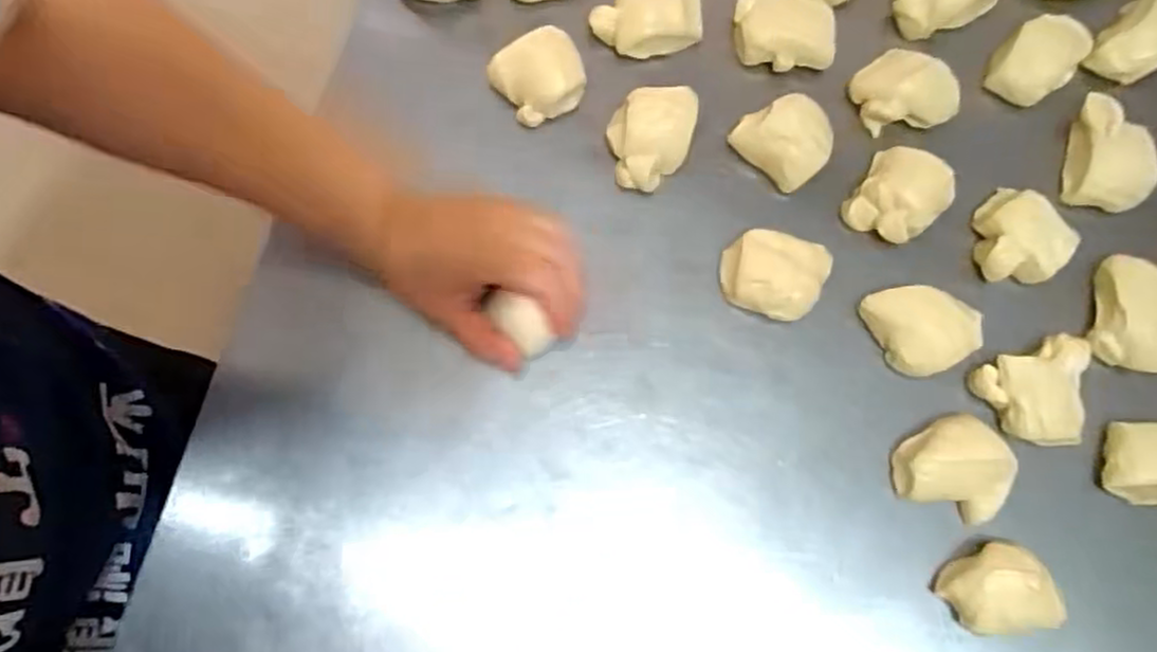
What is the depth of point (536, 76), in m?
0.506
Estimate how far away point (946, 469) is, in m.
0.463
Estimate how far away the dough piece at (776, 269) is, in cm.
50.1
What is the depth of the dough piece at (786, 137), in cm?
52.3
